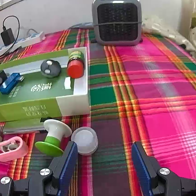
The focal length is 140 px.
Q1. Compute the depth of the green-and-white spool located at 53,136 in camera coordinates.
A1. 5.3 inches

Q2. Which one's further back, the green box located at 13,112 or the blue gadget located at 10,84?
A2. The blue gadget

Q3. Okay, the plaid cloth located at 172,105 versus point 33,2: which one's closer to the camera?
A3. The plaid cloth located at 172,105

